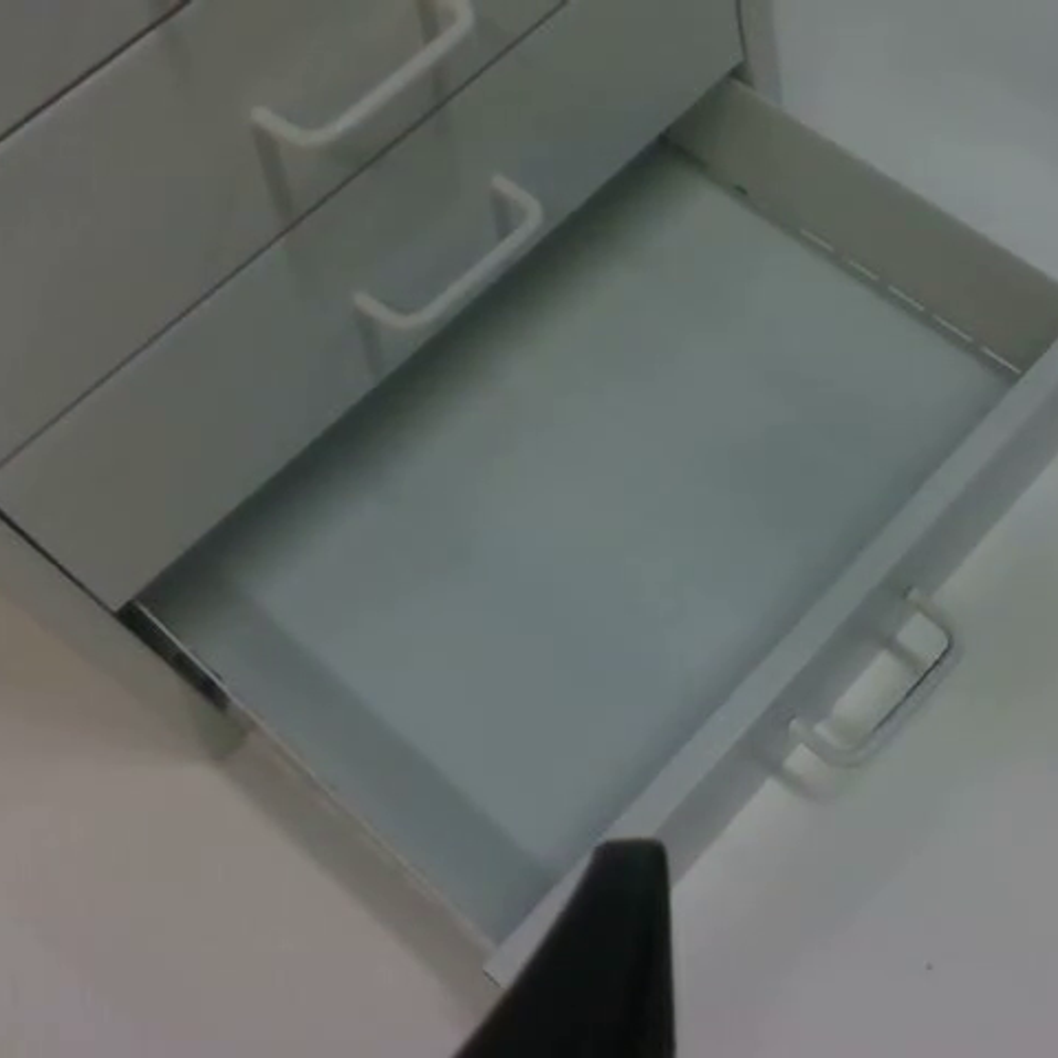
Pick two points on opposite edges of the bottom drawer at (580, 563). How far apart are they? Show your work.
Real size ≈ 32.0 cm
Edges: (342, 801), (936, 210)
Apparent size = √((936 − 342)² + (801 − 210)²) = 838 px
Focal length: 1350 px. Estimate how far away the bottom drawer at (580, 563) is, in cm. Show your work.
Depth = focal length × real size ÷ apparent size = 1350 × 32.0 ÷ 838 = 51.6 cm
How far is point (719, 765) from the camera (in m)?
0.42
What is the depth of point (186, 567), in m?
0.53
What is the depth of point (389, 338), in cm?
46.3
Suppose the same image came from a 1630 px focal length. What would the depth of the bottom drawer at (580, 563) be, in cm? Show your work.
Depth = focal length × real size ÷ apparent size = 1630 × 32.0 ÷ 838 = 62.2 cm
